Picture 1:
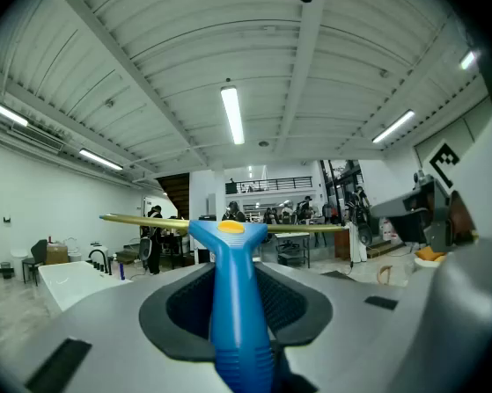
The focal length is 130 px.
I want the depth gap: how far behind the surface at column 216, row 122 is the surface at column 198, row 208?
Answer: The camera's distance to the surface at column 198, row 208 is greater than its distance to the surface at column 216, row 122 by 161cm.
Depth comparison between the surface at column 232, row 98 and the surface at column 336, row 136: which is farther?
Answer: Comparing the surface at column 336, row 136 and the surface at column 232, row 98, the more distant object is the surface at column 336, row 136.
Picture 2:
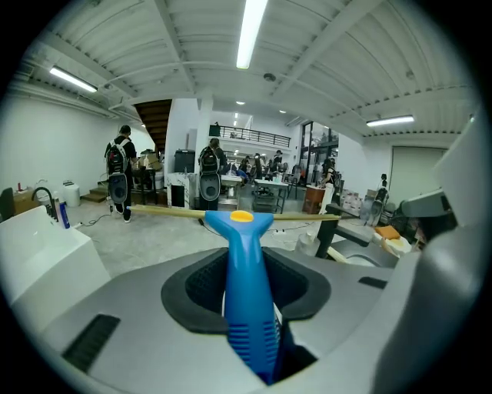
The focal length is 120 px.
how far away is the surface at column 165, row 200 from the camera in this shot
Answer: The surface at column 165, row 200 sits 241cm from the camera.
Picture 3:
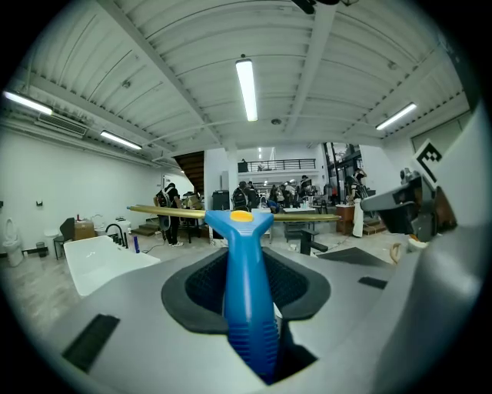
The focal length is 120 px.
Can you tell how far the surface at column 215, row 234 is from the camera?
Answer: From where the picture was taken, the surface at column 215, row 234 is about 258cm away.
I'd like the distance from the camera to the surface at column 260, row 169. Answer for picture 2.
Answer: From the look of it, the surface at column 260, row 169 is 289cm from the camera.
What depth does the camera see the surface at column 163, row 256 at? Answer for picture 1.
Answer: The surface at column 163, row 256 sits 286cm from the camera.
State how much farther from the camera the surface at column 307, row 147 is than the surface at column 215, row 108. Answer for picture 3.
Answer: Relative to the camera, the surface at column 307, row 147 is deeper than the surface at column 215, row 108 by 451cm.
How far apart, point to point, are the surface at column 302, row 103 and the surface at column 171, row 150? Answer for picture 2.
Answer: The straight-line distance between the surface at column 302, row 103 and the surface at column 171, row 150 is 349cm.
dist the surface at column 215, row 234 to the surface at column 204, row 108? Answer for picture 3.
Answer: Going straight from the surface at column 215, row 234 to the surface at column 204, row 108 covers 269cm.
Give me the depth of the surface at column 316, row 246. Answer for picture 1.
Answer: From the look of it, the surface at column 316, row 246 is 320cm from the camera.
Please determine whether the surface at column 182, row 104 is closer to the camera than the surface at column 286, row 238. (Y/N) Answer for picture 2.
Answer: N
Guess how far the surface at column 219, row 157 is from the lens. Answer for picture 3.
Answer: The camera is separated from the surface at column 219, row 157 by 427cm.
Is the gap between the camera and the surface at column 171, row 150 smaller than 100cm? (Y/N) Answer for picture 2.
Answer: N
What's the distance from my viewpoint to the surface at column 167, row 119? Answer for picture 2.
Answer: From the lens, the surface at column 167, row 119 is about 277cm away.
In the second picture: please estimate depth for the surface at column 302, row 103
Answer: The depth of the surface at column 302, row 103 is 231cm.
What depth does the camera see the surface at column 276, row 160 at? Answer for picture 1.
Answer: Looking through the camera, the surface at column 276, row 160 is about 341cm away.
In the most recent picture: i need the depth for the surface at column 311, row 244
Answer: The camera sees the surface at column 311, row 244 at a depth of 50cm.
